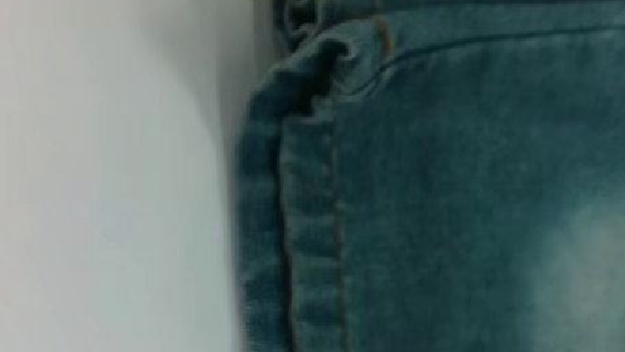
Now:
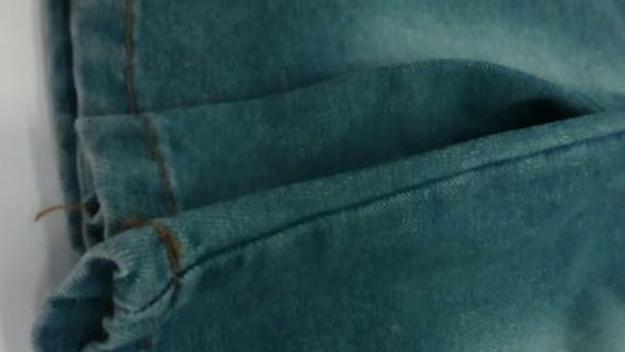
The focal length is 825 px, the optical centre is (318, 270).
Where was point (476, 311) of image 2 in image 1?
[594, 168]
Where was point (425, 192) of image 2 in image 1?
[579, 38]
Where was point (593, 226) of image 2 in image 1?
out of view
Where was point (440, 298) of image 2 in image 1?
[566, 149]
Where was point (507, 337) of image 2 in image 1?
[616, 198]
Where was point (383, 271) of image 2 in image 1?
[526, 108]
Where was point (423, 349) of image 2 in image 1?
[546, 190]
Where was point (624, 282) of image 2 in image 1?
out of view
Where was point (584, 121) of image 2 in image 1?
out of view
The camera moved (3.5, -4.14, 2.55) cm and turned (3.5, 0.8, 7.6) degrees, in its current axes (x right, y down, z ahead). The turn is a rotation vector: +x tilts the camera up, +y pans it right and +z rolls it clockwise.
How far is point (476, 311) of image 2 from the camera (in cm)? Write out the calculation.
Match in image 1: (594, 168)
Lens distortion: small
Corrected for the turn = (594, 168) rotated by (-3.5, -0.8, -7.6) degrees = (567, 185)
Parallax in y = 185 - 311 = -126 px
Pixels from centre = 185 - 270 = -85 px
Depth = (focal length * move down - pixels from centre * move ahead) / parallax = (825 * (-4.14) - (-85) * 2.55) / (-126) = (-3415.5 - (-216.75)) / (-126) = -3198.75 / (-126) = 25.4 cm
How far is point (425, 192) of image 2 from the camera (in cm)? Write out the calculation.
Match in image 1: (579, 38)
Lens distortion: small
Corrected for the turn = (579, 38) rotated by (-3.5, -0.8, -7.6) degrees = (533, 61)
Parallax in y = 61 - 192 = -131 px
Pixels from centre = 61 - 270 = -209 px
Depth = (focal length * move down - pixels from centre * move ahead) / parallax = (825 * (-4.14) - (-209) * 2.55) / (-131) = (-3415.5 - (-532.95)) / (-131) = -2882.55 / (-131) = 22.0 cm
